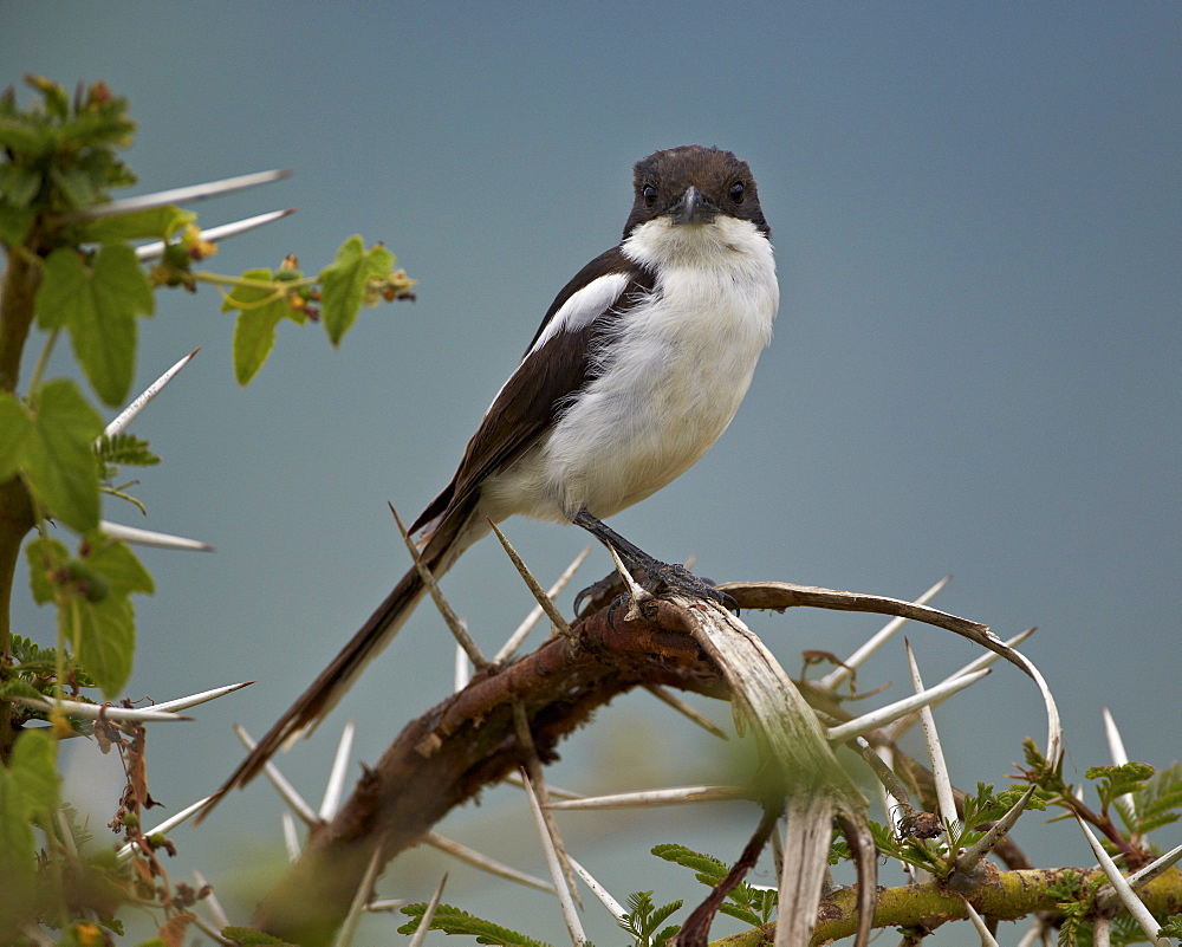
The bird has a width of 0.077 m.
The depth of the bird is 0.393 m.
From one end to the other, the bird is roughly 0.198 m.
